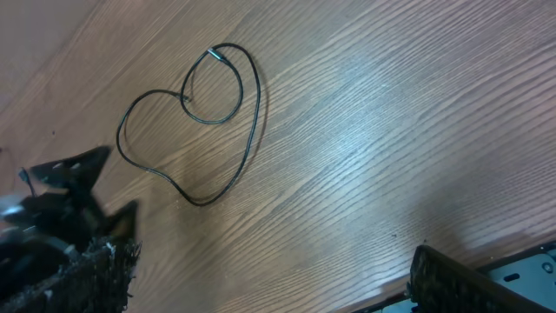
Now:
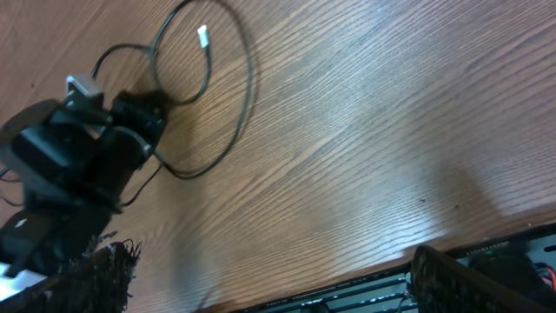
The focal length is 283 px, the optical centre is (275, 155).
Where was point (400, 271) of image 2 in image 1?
[378, 308]
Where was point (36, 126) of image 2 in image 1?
moved
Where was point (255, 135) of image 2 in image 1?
[245, 175]
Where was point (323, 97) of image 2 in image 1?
[303, 142]
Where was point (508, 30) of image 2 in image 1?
[447, 89]
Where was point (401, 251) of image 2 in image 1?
[379, 288]
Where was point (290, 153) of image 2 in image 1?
[275, 192]
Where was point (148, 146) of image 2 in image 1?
moved
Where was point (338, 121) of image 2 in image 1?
[316, 162]
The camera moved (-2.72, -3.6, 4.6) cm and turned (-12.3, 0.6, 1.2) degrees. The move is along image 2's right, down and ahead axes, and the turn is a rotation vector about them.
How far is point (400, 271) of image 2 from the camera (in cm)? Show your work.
In image 1: (378, 308)
Lens distortion: small
With the camera's turn undone = (378, 308) rotated by (12.3, -0.6, -1.2) degrees = (369, 234)
Parallax in y = 234 − 271 = -37 px
Pixels from centre = 234 − 155 = 79 px
Depth = (focal length × move down − pixels from centre × move ahead) ÷ parallax = (283 × (-3.6) − 79 × 4.6) ÷ (-37) = (-1018.8 − 363.4) ÷ (-37) = -1382.2 ÷ (-37) = 37.4 cm
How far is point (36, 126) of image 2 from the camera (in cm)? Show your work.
In image 1: it moved, so can't triangulate
Depth ≈ 25.5 cm
